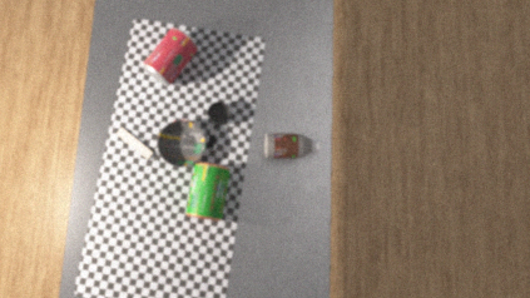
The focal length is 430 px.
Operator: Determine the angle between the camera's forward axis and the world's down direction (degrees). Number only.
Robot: 10
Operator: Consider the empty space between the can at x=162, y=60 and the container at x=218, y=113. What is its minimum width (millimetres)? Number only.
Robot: 96
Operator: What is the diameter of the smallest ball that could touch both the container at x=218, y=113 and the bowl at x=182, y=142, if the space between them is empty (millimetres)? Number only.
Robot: 29
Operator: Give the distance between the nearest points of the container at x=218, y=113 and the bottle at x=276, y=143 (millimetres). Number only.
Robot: 87
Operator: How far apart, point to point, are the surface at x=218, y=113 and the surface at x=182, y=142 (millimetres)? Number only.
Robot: 102
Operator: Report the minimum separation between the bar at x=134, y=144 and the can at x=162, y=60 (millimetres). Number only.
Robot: 130
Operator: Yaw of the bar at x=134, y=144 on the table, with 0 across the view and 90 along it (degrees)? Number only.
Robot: 38
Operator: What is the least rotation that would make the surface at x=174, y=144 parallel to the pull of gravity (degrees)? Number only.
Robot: 89
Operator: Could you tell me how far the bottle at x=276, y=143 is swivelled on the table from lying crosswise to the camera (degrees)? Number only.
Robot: 0
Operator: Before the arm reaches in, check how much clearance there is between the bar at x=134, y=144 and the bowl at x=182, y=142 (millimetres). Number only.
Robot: 19
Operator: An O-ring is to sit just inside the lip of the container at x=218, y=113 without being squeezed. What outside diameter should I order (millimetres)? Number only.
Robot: 48
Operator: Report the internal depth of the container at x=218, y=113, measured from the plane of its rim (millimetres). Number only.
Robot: 20
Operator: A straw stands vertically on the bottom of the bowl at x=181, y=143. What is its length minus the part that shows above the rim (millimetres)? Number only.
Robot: 25
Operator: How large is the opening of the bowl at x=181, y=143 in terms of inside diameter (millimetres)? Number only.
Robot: 99
